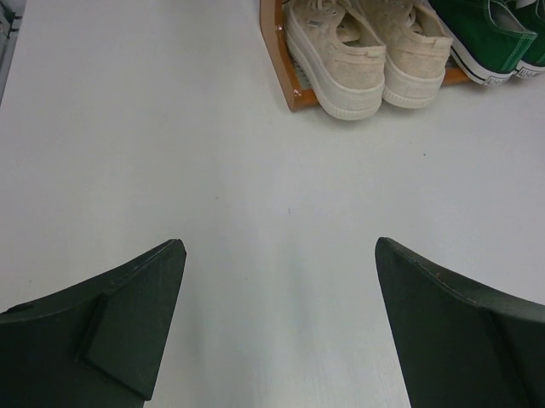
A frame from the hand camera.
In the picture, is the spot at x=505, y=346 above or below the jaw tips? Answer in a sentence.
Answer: In the picture, the spot at x=505, y=346 is below the jaw tips.
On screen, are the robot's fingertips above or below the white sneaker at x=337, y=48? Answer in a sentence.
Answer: In the frame, the robot's fingertips are below the white sneaker at x=337, y=48.
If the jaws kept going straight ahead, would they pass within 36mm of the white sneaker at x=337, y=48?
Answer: no
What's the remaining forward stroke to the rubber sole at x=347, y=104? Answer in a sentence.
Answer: Projected onto the approach axis, the distance from the fingertips to the rubber sole at x=347, y=104 comes to 269mm.
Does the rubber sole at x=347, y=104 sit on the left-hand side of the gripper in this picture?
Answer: no
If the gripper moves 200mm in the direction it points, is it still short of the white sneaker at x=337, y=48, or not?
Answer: yes
